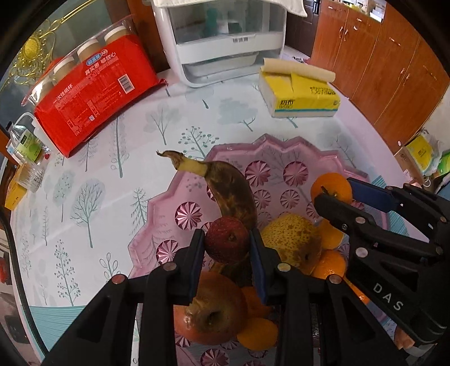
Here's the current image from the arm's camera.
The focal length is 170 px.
- Suppose a gust pushed the small round orange tangerine located at (x=332, y=183) leftward in the camera's view. Would that bring it nearer to the smaller dark-red rough-skinned fruit located at (x=227, y=240) side to side?
1. no
2. yes
- 2.
- Which half of the photo could be discarded by mistake without losing the small round orange tangerine located at (x=332, y=183), left or right?
1. left
2. right
- 1.
